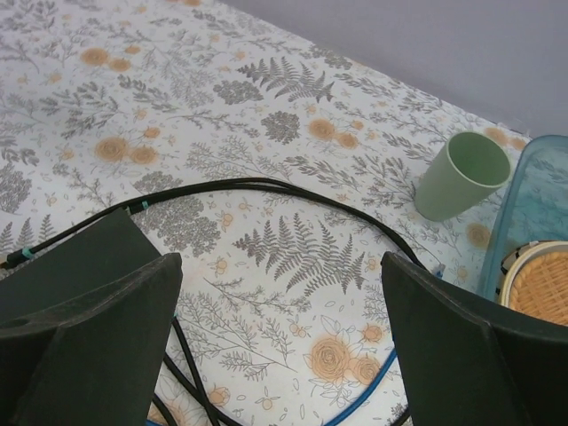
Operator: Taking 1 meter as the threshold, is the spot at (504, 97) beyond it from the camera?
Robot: no
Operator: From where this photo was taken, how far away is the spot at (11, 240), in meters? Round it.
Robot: 0.37 meters
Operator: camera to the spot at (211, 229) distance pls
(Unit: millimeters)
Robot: 412 millimeters
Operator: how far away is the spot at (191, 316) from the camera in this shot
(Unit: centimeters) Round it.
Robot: 36 centimeters
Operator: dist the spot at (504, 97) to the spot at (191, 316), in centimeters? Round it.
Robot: 57 centimeters
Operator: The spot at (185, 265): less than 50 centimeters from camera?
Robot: yes
